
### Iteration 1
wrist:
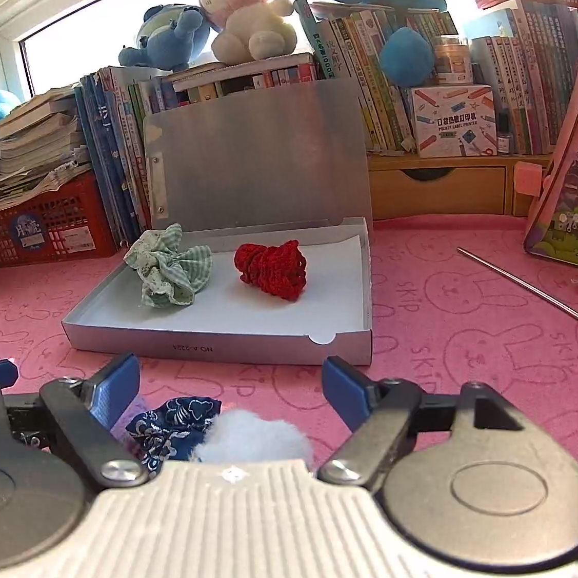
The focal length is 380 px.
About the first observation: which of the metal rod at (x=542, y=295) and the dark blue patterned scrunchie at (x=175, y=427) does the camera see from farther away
the metal rod

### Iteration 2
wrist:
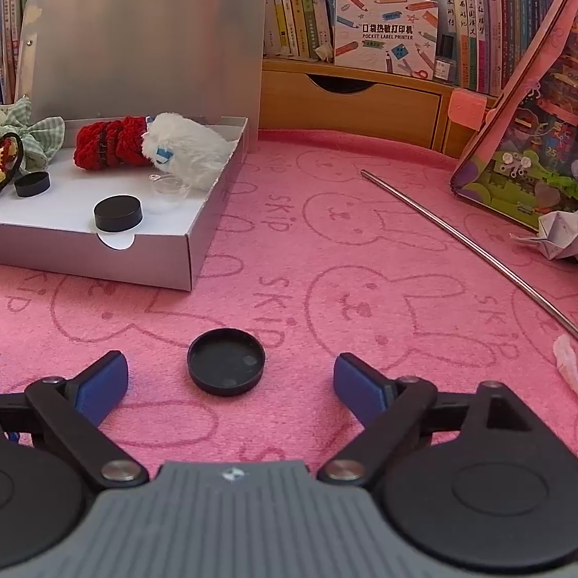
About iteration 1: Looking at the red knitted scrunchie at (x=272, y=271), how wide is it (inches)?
about 2.7 inches
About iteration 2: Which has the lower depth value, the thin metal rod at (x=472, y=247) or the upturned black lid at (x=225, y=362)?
the upturned black lid
